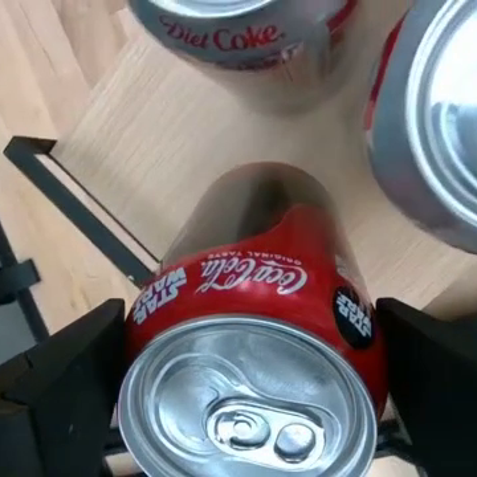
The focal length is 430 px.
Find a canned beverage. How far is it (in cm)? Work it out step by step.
Location: (252, 399)
Endpoints: (127, 319), (372, 319)
Apparent size = 372 - 127 = 245 px
True size: about 5.2 cm
Depth = focal length * true size / apparent size = 430 * 5.2 / 245 = 9.1 cm
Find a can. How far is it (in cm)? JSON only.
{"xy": [273, 47], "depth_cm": 9.7}
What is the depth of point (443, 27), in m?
0.077
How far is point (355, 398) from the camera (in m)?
0.080
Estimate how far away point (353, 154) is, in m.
0.196
